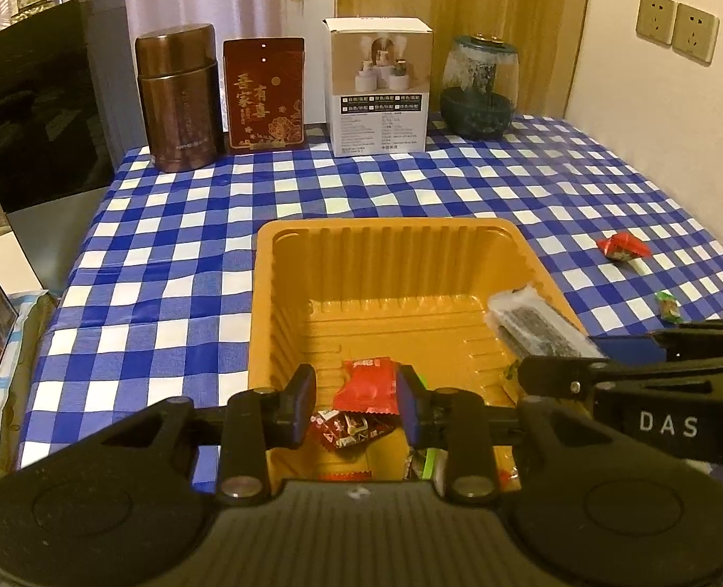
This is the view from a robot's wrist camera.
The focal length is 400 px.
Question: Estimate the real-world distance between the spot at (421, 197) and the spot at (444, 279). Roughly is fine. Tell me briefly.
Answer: Around 157mm, point to point.

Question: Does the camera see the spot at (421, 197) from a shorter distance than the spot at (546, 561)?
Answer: No.

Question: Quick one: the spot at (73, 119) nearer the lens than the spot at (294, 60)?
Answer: No.

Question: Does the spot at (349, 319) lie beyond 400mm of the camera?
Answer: No.

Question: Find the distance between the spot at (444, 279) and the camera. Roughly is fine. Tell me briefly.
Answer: About 336mm.

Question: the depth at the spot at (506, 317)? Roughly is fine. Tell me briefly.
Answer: Roughly 191mm from the viewpoint.

